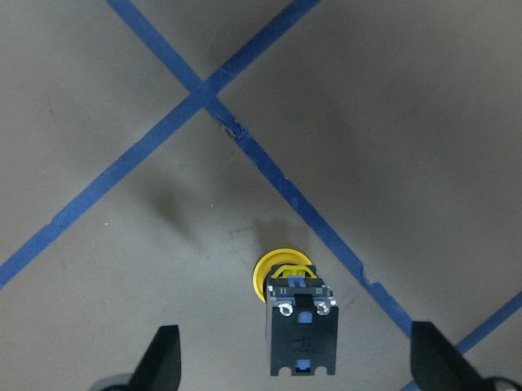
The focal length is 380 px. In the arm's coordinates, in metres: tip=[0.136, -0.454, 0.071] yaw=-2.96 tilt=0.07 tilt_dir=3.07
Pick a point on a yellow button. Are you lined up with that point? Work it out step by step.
Yellow button: at (299, 325)
Going straight down, the gripper lands at: (291, 328)
Offset right in the image ≈ 0.004 m
Offset up in the image ≈ 0.001 m
Image right, in the arm's axes = (cos(yaw), sin(yaw)) = (cos(-2.96), sin(-2.96)) = (-0.984, -0.181)
Image up, in the arm's axes = (-sin(yaw), cos(yaw)) = (0.181, -0.984)
Move = offset right * image right + offset up * image up = 0.004 * (-0.984, -0.181) + 0.001 * (0.181, -0.984) = (-0.004, -0.002) m
New position = tip + move = (0.136, -0.454) + (-0.004, -0.002) = (0.132, -0.456) m
Distance to move = sqrt((-0.004)^2 + (-0.002)^2) = 0.004 m
Lined up (within 0.02 m)? 0.004 < 0.02, so yes
